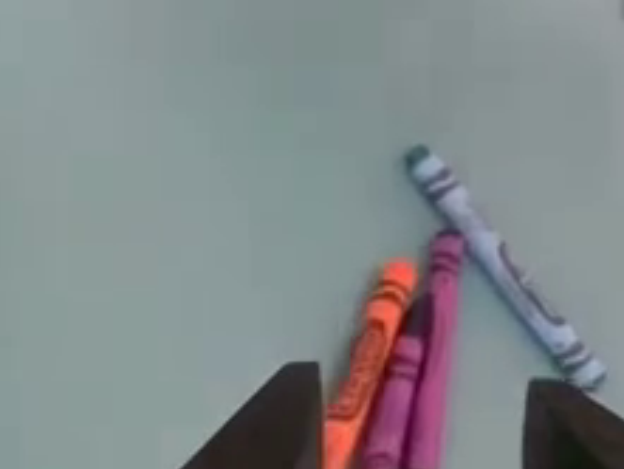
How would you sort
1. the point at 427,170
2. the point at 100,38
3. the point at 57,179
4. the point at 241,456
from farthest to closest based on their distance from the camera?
1. the point at 427,170
2. the point at 100,38
3. the point at 57,179
4. the point at 241,456

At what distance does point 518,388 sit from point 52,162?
0.431 ft

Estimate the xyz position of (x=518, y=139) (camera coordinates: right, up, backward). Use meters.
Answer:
(0.064, 0.029, -0.284)

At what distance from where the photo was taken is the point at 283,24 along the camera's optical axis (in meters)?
0.260

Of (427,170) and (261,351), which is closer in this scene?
(261,351)

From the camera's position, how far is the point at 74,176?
211mm

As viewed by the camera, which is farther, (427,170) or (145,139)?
(427,170)

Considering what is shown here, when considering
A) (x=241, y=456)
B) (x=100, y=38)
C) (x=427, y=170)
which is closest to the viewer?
(x=241, y=456)

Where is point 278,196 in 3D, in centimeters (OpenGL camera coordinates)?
(-0.8, 1.0, -23.5)

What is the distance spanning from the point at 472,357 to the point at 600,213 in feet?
0.255

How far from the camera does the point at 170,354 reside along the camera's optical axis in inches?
8.01

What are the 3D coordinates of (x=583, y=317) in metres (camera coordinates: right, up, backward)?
(0.079, -0.024, -0.265)

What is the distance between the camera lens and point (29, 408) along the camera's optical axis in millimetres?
185

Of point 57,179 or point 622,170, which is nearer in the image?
point 57,179

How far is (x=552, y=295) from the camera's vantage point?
0.864ft

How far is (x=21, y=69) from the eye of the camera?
217mm

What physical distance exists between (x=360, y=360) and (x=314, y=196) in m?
0.047

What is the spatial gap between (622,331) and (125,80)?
6.24 inches

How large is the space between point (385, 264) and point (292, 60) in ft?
0.206

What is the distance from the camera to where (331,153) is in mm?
249

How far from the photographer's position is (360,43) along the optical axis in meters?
0.271

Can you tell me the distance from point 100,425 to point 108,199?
5.3 centimetres

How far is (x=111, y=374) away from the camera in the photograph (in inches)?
7.70
